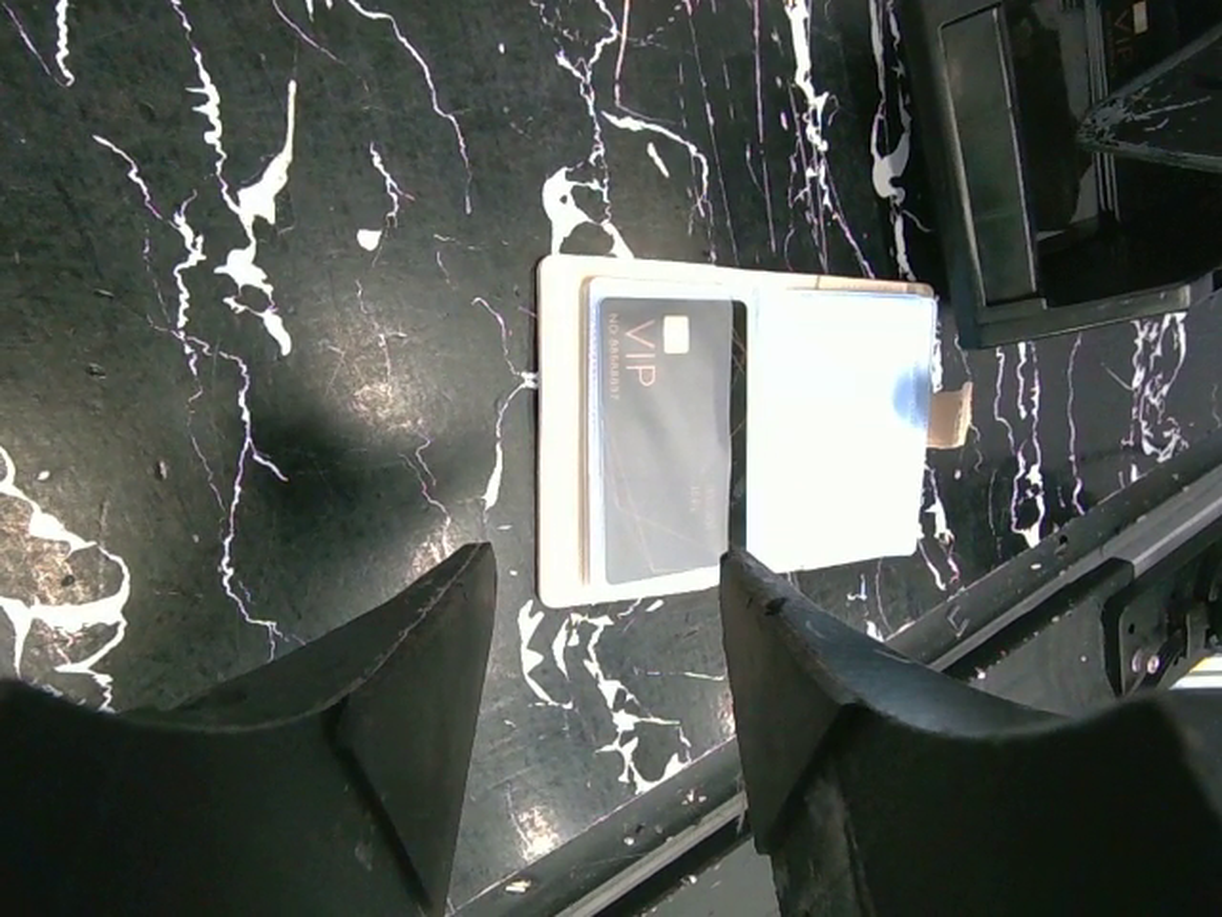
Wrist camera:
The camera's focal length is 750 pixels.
the thin credit card @ [663, 362] actual length: 8.6 centimeters
distance from the black plastic card stand @ [1066, 237] to the thin credit card @ [663, 362]: 19.6 centimeters
more distant of the black plastic card stand @ [1066, 237] / the thin credit card @ [663, 362]: the black plastic card stand
